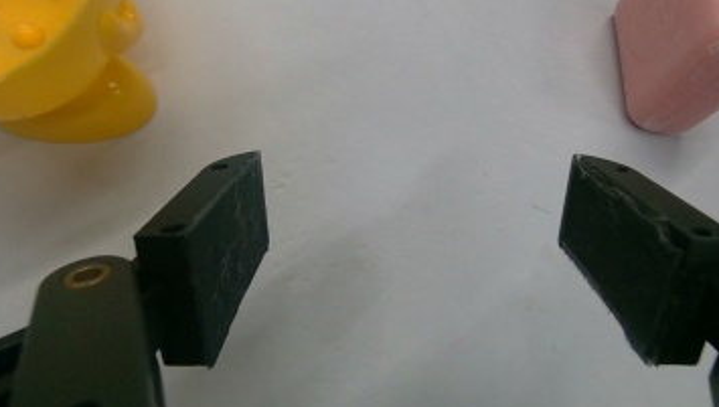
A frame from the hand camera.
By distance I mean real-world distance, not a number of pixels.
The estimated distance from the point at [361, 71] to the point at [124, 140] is 3.5 in.
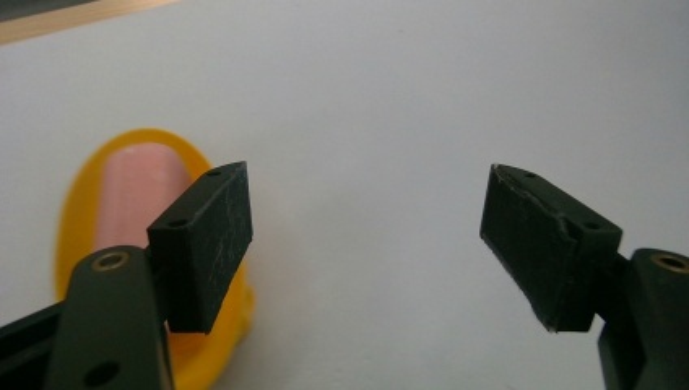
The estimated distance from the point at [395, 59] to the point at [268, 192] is 6.7 in.
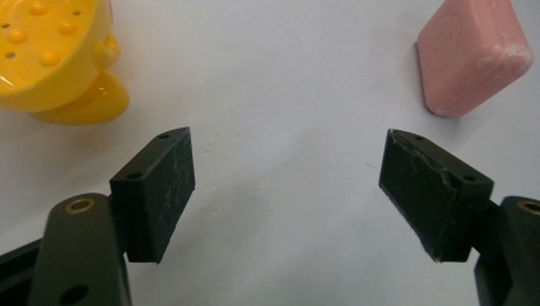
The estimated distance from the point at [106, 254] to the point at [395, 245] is 5.2 in.
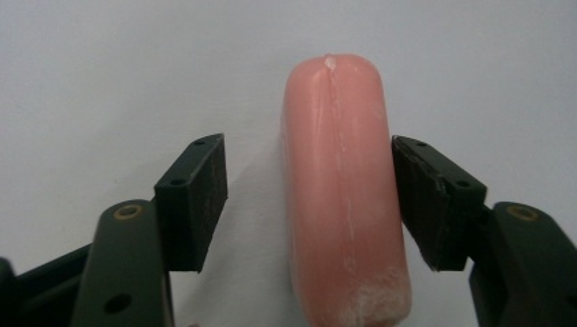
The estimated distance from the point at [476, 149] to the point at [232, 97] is 4.7 in.
